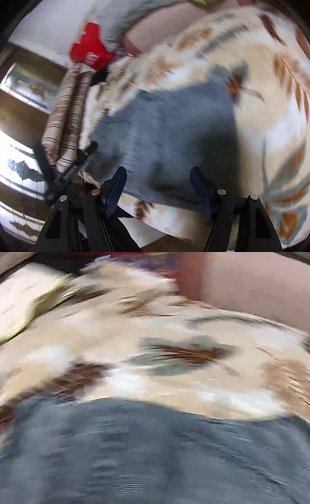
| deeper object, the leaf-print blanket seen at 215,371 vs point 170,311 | Point 170,311 |
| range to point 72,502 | 15.5 centimeters |
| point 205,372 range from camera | 35.4 centimeters |
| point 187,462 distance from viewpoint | 18.2 centimeters |
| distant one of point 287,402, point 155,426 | Point 287,402 |
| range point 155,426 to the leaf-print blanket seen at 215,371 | 17.9 centimeters |
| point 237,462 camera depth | 18.8 centimeters |
